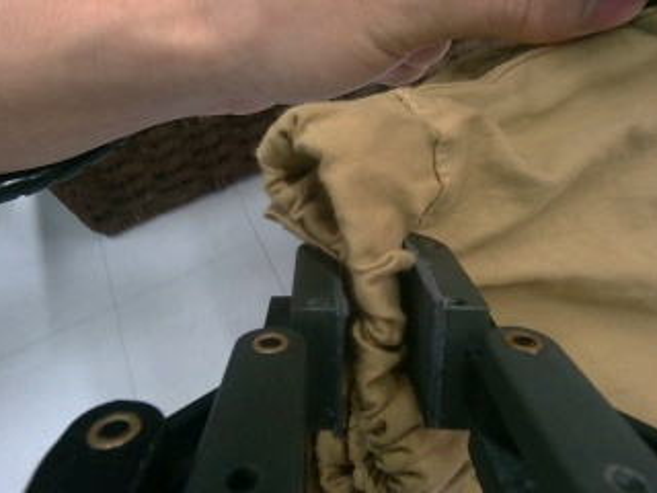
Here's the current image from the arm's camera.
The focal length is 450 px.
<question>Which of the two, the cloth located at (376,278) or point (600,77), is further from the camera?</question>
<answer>point (600,77)</answer>
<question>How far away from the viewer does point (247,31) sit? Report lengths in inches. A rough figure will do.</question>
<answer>5</answer>
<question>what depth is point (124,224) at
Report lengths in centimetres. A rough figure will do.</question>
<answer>28</answer>
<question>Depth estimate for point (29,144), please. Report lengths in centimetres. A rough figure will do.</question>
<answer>18</answer>
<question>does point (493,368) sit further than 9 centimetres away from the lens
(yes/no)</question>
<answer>No</answer>
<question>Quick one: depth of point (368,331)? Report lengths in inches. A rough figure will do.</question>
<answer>3</answer>
